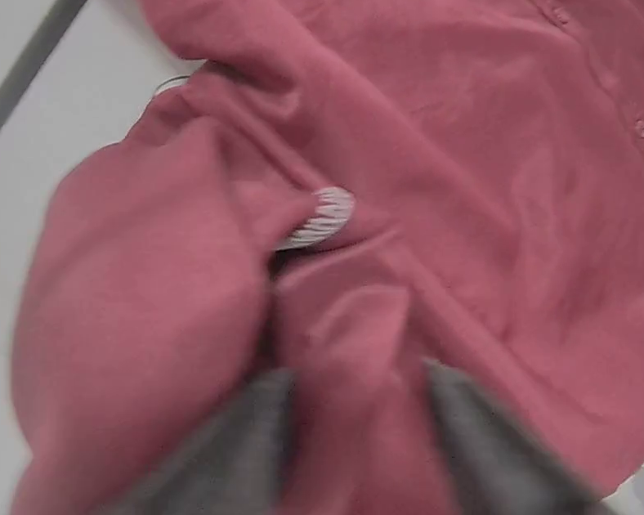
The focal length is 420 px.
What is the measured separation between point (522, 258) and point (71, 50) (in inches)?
7.19

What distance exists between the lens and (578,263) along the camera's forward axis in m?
0.165

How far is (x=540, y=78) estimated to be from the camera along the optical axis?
17.4cm

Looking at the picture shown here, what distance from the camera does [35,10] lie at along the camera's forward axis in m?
0.121

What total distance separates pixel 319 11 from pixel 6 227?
0.136 metres

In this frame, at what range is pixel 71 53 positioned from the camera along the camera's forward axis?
0.408 ft

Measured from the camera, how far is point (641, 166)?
8.16 inches

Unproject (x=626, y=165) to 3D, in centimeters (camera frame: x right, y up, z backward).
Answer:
(17.2, 4.5, -20.0)

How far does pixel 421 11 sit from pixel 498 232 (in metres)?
0.103

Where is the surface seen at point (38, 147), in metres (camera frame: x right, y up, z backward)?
(-0.091, 0.031, -0.119)

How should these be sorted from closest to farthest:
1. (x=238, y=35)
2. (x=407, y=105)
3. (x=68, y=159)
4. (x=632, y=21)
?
1. (x=238, y=35)
2. (x=68, y=159)
3. (x=407, y=105)
4. (x=632, y=21)

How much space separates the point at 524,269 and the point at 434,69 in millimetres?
89

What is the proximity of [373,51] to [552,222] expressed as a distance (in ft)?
0.341

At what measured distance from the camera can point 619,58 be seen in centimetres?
20.9

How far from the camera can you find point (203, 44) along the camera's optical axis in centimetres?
10.1

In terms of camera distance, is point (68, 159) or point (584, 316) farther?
point (584, 316)

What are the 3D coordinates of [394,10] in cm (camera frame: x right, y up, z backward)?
(3.0, 10.5, -15.9)

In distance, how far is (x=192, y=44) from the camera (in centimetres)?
10.1

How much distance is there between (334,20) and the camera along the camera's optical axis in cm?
15.2

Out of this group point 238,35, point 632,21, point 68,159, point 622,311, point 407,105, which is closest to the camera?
point 238,35

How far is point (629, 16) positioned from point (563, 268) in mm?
203

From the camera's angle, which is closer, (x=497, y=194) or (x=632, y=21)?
(x=497, y=194)

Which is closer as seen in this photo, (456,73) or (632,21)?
(456,73)
